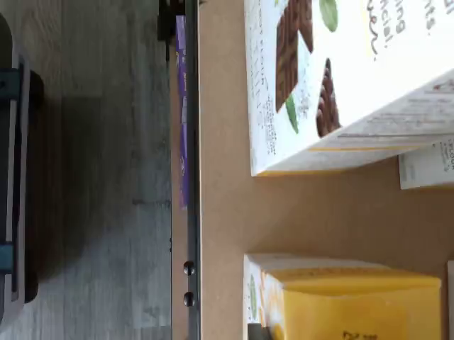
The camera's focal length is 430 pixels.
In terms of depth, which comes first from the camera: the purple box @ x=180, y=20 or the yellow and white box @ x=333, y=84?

In the depth comparison of the purple box @ x=180, y=20 and the yellow and white box @ x=333, y=84, the closer one is the yellow and white box.

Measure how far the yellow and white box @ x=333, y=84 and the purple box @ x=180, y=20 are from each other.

Measured point to point, the yellow and white box @ x=333, y=84 and the purple box @ x=180, y=20 are 0.653 m apart.

